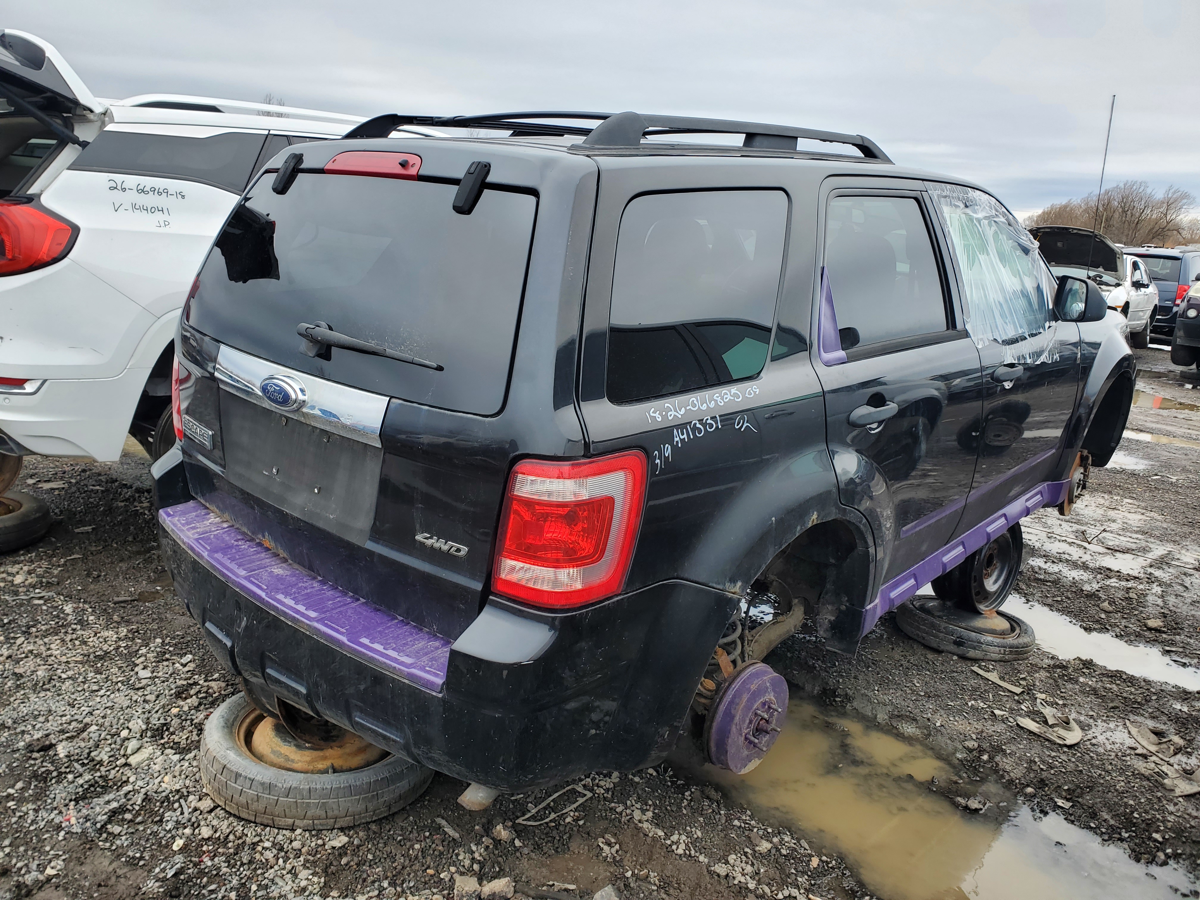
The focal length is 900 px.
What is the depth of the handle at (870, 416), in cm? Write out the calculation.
Endpoints: (848, 420), (898, 406)
Physical span ≈ 12.7 cm
Span in the image = √((898 − 848)² + (420 − 406)²) = 52 px
Depth = focal length × physical span ÷ span in the image = 900 × 12.7 ÷ 52 = 219.8 cm
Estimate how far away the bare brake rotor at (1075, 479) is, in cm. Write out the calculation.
Endpoints: (1088, 453), (1065, 515)
Physical span ≈ 30.5 cm
Span in the image = √((1088 − 1065)² + (515 − 453)²) = 66 px
Depth = focal length × physical span ÷ span in the image = 900 × 30.5 ÷ 66 = 415.9 cm
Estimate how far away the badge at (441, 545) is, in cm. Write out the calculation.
Endpoints: (415, 535), (466, 553)
Physical span ≈ 10.3 cm
Span in the image = √((466 − 415)² + (553 − 535)²) = 54 px
Depth = focal length × physical span ÷ span in the image = 900 × 10.3 ÷ 54 = 171.7 cm
